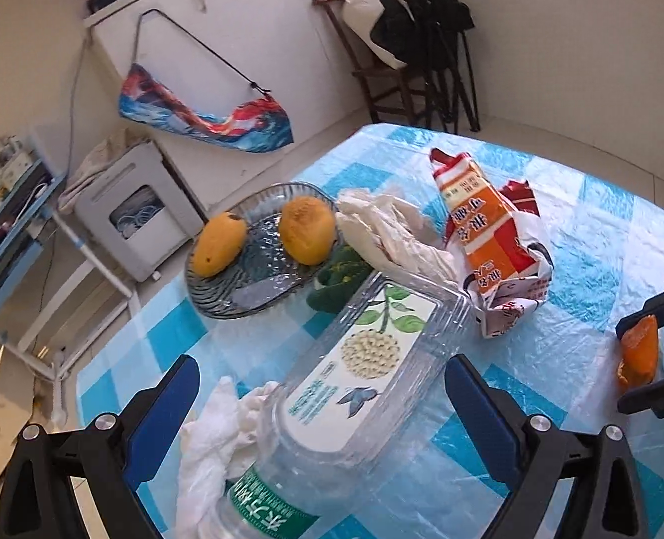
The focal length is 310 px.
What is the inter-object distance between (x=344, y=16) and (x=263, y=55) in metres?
0.425

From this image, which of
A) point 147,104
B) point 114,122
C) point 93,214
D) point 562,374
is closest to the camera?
point 562,374

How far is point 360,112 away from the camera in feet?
4.515

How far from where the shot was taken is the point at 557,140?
0.921 metres

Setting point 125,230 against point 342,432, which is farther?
point 125,230

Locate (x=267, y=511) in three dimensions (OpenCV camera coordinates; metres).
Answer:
(-0.025, 0.098, 0.093)

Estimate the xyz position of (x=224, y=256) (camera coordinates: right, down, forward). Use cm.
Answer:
(-9.5, -1.1, 25.9)

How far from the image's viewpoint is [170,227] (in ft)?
3.460

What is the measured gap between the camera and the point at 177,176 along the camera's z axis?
1010 millimetres

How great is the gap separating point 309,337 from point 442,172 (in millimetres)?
149

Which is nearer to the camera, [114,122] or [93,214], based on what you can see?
[93,214]

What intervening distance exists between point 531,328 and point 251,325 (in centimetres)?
19.2

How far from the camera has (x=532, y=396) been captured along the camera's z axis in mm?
129

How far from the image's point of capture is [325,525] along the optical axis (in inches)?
4.59

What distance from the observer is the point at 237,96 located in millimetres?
970

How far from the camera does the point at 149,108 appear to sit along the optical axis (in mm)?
759

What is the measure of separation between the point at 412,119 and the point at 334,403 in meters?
1.329
